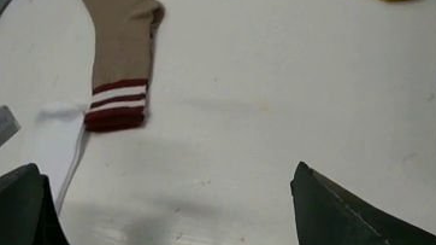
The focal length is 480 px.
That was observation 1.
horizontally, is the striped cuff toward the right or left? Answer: left
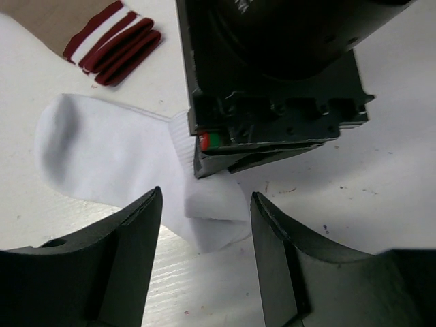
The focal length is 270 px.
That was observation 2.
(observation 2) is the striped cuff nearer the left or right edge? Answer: left
